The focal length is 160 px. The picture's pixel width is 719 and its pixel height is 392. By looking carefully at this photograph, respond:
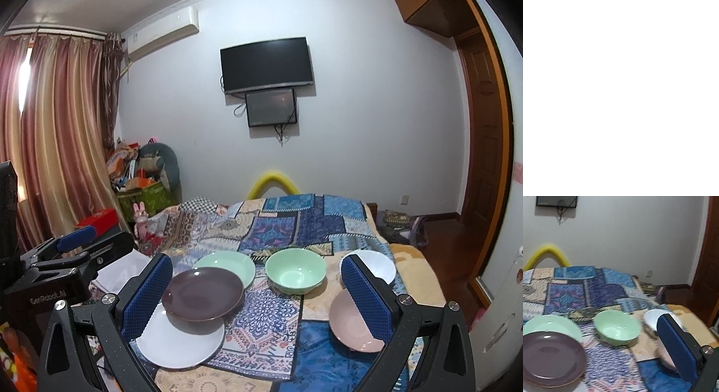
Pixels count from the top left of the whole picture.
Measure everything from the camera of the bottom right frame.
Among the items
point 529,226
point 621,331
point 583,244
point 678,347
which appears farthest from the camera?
point 583,244

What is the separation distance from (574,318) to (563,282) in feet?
1.316

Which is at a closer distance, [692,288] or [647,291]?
[647,291]

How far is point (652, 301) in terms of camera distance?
0.873 meters

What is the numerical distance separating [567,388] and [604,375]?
9.7cm

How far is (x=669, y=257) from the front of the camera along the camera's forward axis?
7.124 ft

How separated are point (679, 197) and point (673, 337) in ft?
7.409

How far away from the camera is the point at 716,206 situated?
179.6cm

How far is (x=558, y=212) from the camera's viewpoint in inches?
53.53

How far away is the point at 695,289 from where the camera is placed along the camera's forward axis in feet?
7.874

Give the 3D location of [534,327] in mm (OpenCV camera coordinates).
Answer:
(-267, 117, 459)

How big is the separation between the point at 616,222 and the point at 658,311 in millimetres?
1331

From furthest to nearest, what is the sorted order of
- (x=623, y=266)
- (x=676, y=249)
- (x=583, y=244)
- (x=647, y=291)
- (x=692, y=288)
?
(x=692, y=288), (x=676, y=249), (x=623, y=266), (x=647, y=291), (x=583, y=244)

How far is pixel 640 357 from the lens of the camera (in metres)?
0.443

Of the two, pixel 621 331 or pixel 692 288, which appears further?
pixel 692 288

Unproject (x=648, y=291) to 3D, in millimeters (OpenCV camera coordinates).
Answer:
(302, -24, 1786)

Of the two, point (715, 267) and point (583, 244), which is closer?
point (583, 244)

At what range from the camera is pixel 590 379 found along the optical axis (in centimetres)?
35.4

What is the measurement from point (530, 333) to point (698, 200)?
2570mm

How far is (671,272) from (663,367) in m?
2.068

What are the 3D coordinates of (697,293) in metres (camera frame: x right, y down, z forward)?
(1.207, 0.030, 2.371)

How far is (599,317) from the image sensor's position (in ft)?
1.706

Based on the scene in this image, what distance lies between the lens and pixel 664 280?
234.5 cm
